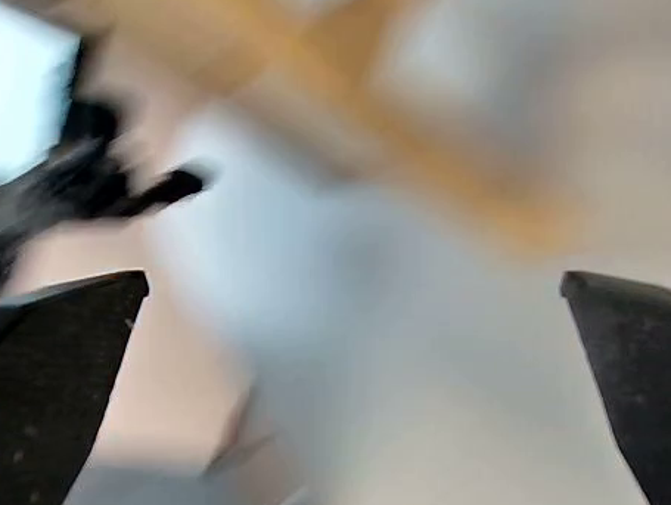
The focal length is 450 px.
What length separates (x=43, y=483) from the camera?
7.0 centimetres

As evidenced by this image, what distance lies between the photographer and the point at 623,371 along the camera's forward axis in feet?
0.242

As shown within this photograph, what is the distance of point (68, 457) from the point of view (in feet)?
0.249

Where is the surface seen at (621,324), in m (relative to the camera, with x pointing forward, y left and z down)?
(0.074, -0.050, 0.012)

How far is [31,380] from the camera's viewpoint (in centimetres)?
6.9

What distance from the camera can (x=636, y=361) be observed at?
70mm

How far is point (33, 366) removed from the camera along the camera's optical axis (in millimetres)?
70

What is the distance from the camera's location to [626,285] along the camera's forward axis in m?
0.078

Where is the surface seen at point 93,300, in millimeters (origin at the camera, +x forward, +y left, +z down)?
(85, 43, 9)

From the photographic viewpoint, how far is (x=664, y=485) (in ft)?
0.208

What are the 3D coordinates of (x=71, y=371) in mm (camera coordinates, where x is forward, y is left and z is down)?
(78, 43, 20)

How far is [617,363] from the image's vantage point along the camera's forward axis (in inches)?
2.96
